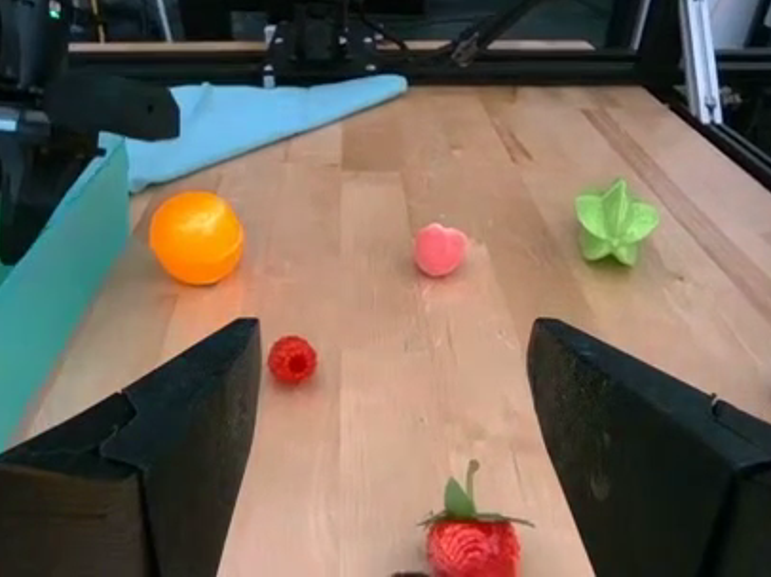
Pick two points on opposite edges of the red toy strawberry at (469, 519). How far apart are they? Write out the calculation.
Actual size ≈ 3.0 cm
Endpoints: (428, 519), (515, 519)
Size in the image = 515 − 428 = 87 px
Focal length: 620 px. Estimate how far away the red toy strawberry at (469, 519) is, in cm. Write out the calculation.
Depth = focal length × actual size / size in the image = 620 × 3.0 / 87 = 21.4 cm
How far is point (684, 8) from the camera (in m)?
0.608
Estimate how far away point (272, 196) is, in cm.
46.1
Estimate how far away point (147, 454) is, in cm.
6.2
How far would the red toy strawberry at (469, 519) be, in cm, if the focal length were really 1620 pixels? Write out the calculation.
Depth = focal length × actual size / size in the image = 1620 × 3.0 / 87 = 55.9 cm
